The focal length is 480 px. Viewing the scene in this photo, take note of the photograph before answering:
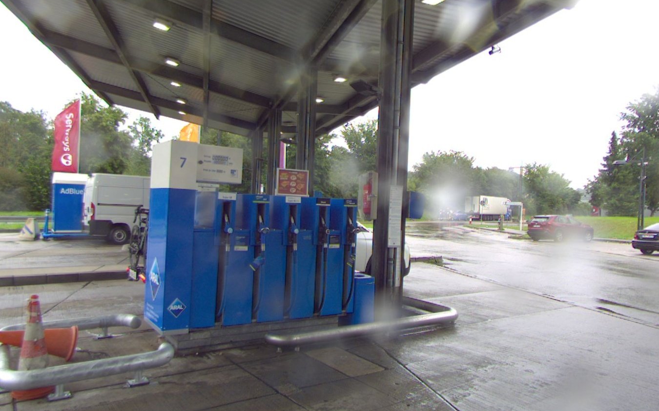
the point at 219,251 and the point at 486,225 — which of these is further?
the point at 486,225

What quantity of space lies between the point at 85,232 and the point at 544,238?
2416cm

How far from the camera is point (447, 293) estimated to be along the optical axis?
26.6 ft

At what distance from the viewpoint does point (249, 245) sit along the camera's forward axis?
514cm

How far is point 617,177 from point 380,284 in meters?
48.9

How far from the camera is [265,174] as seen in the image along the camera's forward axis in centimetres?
1773

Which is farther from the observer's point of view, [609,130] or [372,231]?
[609,130]

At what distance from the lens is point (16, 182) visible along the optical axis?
3737 centimetres

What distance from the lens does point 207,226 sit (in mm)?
4787

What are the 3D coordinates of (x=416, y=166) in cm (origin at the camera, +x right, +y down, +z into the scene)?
(1386, -606, 7811)

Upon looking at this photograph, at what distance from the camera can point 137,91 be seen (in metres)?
20.2

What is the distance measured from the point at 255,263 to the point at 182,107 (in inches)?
710

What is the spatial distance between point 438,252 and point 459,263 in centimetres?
164

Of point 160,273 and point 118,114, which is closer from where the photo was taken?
point 160,273

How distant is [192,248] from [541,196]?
82750mm

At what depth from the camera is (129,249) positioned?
6.97 m

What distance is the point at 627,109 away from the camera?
181 feet

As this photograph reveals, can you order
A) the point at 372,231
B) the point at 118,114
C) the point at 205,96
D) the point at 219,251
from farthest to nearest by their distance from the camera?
the point at 118,114
the point at 205,96
the point at 372,231
the point at 219,251

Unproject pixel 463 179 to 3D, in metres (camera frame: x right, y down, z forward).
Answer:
(21.12, -3.92, 77.36)

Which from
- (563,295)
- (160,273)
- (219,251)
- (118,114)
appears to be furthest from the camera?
(118,114)

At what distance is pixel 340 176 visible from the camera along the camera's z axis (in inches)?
2340

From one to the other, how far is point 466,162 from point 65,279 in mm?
77915

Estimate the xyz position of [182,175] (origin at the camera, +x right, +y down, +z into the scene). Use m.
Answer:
(-1.43, -0.27, 4.57)
